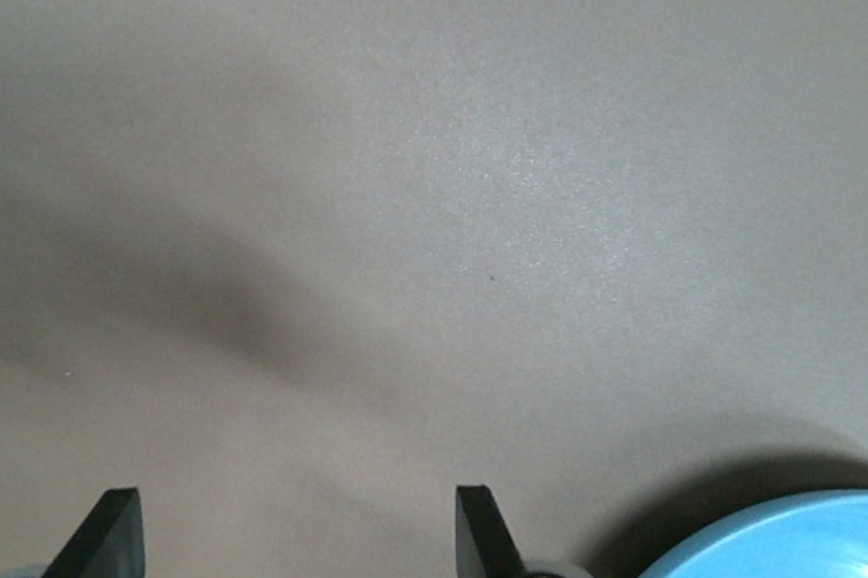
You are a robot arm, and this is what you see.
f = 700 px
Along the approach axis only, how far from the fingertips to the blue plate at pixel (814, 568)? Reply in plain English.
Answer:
The approach depth from the fingertips to the blue plate at pixel (814, 568) is about 8.2 centimetres.
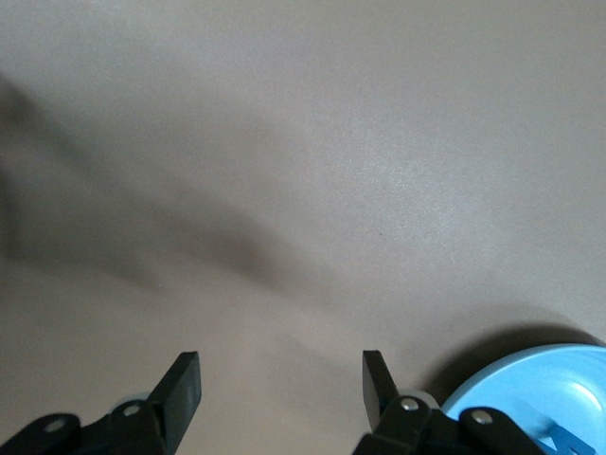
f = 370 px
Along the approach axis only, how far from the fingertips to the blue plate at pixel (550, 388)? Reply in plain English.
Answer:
The approach depth from the fingertips to the blue plate at pixel (550, 388) is about 8.7 centimetres.
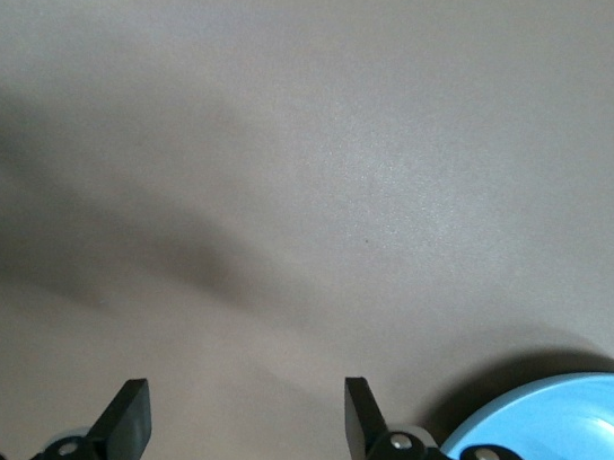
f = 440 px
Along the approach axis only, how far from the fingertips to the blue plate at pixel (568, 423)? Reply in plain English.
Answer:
The approach depth from the fingertips to the blue plate at pixel (568, 423) is about 8.5 centimetres.
